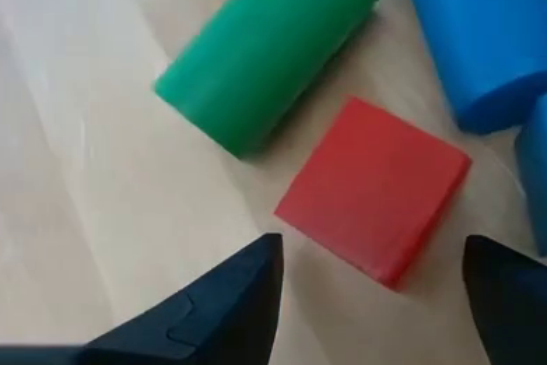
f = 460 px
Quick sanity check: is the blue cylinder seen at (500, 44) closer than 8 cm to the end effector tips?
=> Yes.
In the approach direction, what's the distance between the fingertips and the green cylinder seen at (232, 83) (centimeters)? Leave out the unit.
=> 1.1
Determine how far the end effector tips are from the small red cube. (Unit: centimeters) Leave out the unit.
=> 2.8
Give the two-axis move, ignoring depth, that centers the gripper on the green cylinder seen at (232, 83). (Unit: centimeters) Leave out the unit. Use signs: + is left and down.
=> 3.5, -4.0
